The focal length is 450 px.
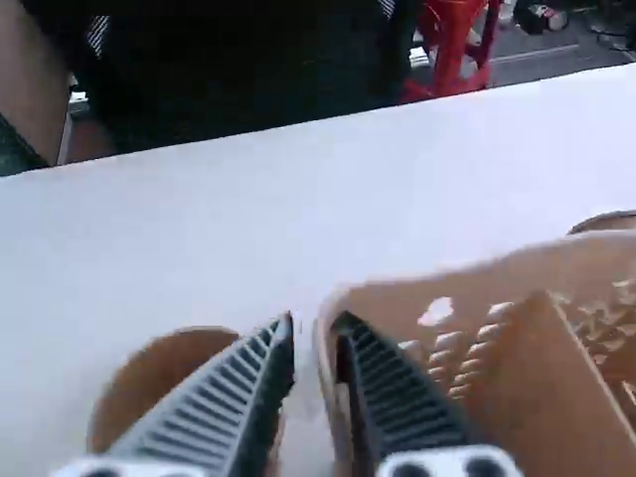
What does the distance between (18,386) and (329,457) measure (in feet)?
0.600

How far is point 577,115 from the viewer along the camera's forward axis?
1.188 ft

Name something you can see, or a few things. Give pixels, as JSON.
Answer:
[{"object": "brown paper cup", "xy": [148, 377]}, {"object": "beige basket", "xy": [497, 348]}, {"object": "red stool", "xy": [451, 44]}]

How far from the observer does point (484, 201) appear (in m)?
0.317

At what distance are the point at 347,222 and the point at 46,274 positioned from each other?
206 millimetres

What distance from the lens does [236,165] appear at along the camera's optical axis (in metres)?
0.350

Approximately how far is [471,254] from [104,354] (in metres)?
0.235

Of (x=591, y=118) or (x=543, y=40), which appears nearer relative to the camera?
(x=591, y=118)

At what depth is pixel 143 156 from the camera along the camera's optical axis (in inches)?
14.18

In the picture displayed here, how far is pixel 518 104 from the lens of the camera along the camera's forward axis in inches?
14.74

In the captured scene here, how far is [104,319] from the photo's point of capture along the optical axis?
0.280 metres

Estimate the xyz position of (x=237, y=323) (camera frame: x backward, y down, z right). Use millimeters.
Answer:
(-273, 50, -50)

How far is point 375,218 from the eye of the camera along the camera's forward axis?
12.34 inches

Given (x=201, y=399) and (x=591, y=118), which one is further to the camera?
(x=591, y=118)

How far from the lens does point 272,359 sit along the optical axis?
0.111m

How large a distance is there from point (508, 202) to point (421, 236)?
0.069 m

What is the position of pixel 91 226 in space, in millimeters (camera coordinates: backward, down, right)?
(-322, -10, -162)

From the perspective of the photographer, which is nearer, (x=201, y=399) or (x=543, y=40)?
(x=201, y=399)
